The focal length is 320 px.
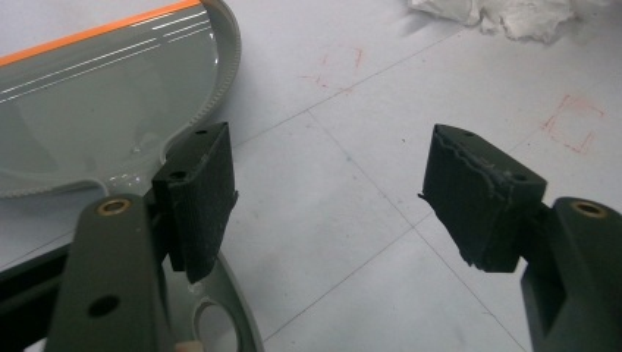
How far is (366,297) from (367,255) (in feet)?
0.062

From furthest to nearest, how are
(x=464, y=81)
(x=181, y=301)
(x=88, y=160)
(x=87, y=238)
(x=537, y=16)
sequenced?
(x=537, y=16) → (x=464, y=81) → (x=88, y=160) → (x=181, y=301) → (x=87, y=238)

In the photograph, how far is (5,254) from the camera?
14.5 centimetres

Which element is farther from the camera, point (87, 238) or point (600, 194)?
point (600, 194)

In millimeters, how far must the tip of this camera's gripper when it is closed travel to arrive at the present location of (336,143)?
80

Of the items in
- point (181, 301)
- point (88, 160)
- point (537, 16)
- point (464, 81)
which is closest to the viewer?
point (181, 301)

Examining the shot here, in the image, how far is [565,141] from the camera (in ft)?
0.629

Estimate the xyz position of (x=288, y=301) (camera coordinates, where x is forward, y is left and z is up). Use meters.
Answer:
(0.141, 0.010, -0.056)

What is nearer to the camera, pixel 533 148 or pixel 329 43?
pixel 533 148

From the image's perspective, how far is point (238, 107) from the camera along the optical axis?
19.6 centimetres

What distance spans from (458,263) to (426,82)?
121 mm

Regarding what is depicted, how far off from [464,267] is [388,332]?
0.049 m

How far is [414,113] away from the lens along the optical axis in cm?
19.9

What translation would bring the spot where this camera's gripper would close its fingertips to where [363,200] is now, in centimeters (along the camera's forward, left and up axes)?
(6.0, -2.3, -1.7)

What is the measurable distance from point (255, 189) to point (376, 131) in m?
0.079

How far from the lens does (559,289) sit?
65 mm

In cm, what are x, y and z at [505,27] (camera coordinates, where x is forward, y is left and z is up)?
(24.5, -15.1, 11.6)

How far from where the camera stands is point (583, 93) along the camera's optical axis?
0.212 metres

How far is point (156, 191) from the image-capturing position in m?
0.078

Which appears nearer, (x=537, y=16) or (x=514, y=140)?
(x=514, y=140)

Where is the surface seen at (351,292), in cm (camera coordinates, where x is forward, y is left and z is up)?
(14.4, -1.8, -5.3)

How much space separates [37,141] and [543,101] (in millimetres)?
308

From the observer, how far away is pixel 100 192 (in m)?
0.162

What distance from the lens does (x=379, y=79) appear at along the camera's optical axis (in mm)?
212

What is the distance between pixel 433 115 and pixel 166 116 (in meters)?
0.163

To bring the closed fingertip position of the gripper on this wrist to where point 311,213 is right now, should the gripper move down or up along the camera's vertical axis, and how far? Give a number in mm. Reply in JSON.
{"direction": "down", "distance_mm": 24}

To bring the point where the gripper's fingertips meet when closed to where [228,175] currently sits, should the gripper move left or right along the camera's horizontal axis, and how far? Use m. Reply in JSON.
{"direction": "left", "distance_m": 0.032}
